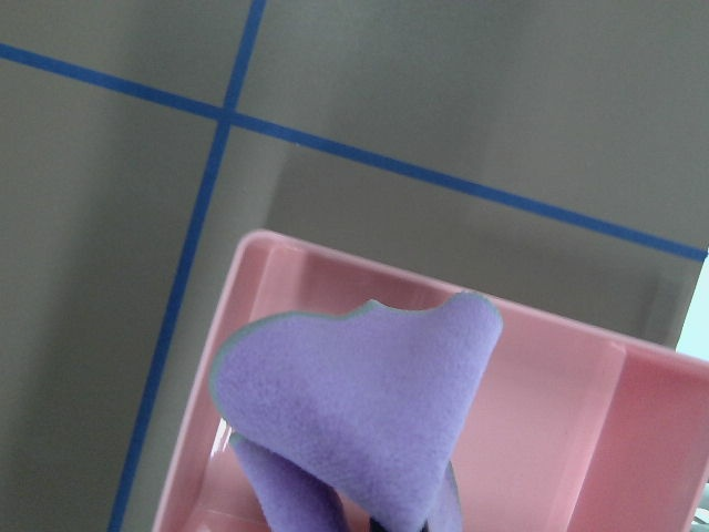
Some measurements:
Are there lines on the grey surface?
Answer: Yes, there are lines on the grey surface.
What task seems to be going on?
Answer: A cloth seems to be being put into or taken out of a container.
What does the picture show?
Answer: A purple cloth is held over a pink tray on a grey surface marked with crossing blue lines.
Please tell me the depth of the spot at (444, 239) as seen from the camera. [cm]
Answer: 40.7 cm
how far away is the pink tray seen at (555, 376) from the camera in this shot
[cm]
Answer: 41.8 cm
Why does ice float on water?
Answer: Ice floats because it is less dense than liquid water.
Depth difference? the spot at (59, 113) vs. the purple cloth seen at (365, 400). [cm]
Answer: 20.8 cm
